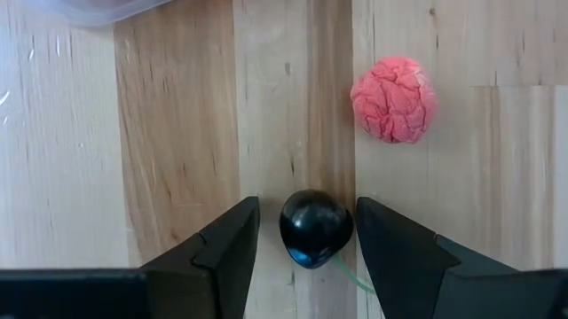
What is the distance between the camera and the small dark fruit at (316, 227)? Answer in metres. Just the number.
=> 0.10
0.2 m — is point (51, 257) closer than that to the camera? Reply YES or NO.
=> YES
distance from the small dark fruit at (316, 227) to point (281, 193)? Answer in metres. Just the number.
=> 0.02
